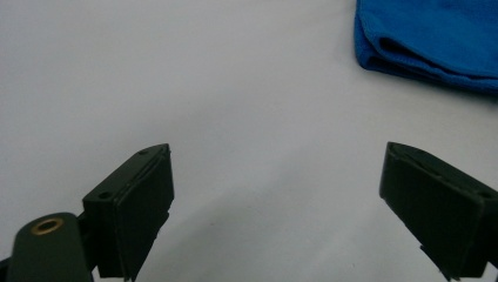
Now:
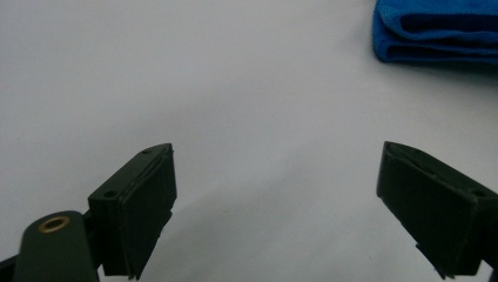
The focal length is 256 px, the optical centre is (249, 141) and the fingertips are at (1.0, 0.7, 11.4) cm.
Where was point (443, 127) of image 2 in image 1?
[426, 131]
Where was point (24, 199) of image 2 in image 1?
[19, 205]
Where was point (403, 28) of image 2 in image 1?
[381, 48]
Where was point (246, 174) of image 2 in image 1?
[241, 180]
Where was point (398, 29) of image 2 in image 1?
[377, 48]
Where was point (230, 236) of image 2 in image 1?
[228, 241]
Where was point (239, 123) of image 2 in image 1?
[232, 130]
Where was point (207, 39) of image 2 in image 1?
[198, 49]
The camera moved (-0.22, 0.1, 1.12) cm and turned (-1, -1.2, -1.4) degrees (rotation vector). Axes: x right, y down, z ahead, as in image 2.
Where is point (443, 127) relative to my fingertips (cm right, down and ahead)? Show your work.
Match in image 1: (426, 131)
Lens distortion: small
Without the rotation = (426, 131) rotated by (1, 1.2, 1.4) degrees = (434, 131)
Parallax in x = 434 - 443 = -9 px, too small to triangulate
Depth by eye ~ 17.9 cm
Right of the camera = (x - centre x) * depth / focal length = (443 - 249) * 17.9 / 256 = 13.6 cm
Down from the camera = (y - centre y) * depth / focal length = (127 - 141) * 17.9 / 256 = -1.0 cm
Offset = (right, down, depth) - fingertips = (13.6, -1.0, 17.9) - (1.0, 0.7, 11.4) = (12.6, -1.7, 6.5) cm
Is that point where the fingertips would close? no
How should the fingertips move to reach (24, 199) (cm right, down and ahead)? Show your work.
Match in image 1: (19, 205)
Lens distortion: small
Without the rotation = (19, 205) rotated by (1, 1.2, 1.4) degrees = (28, 194)
Parallax in y = 194 - 199 = -5 px, too small to triangulate
Depth by eye ~ 12.2 cm
Right of the camera ~ -10.9 cm
Down from the camera ~ 2.8 cm
Offset = (right, down, depth) - fingertips = (-10.9, 2.8, 12.2) - (1.0, 0.7, 11.4) = (-11.9, 2.1, 0.8) cm
Is that point where the fingertips would close? no
